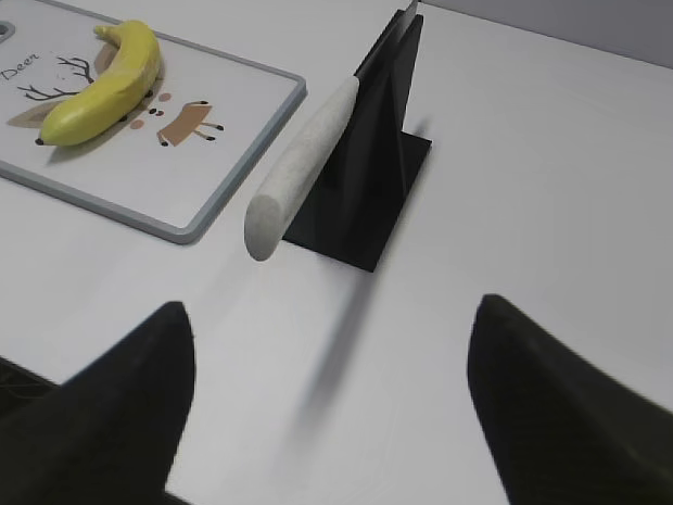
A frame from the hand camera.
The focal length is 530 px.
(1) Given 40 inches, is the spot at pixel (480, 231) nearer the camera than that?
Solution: yes
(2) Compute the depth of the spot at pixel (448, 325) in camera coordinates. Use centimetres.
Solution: Approximately 38.0 centimetres.
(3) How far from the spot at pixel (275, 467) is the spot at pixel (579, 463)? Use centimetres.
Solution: About 26.8 centimetres, straight-line.
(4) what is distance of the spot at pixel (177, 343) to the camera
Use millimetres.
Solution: It's roughly 107 millimetres from the lens.
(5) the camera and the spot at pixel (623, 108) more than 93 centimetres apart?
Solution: no
